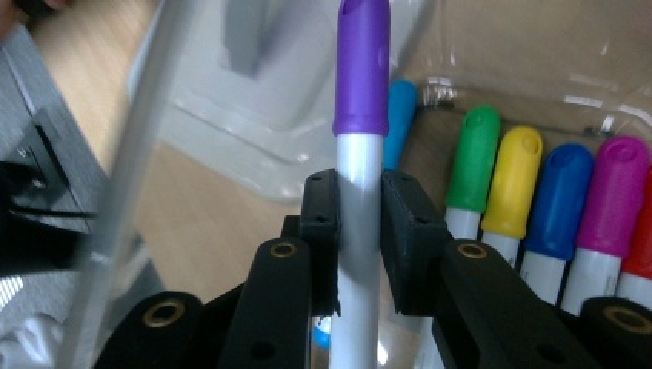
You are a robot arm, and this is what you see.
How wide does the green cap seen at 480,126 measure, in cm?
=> Somewhere near 1.5 centimetres.
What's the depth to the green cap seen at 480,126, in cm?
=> The green cap seen at 480,126 sits about 14.6 centimetres away.
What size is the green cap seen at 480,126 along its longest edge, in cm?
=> It's about 4.6 centimetres long.
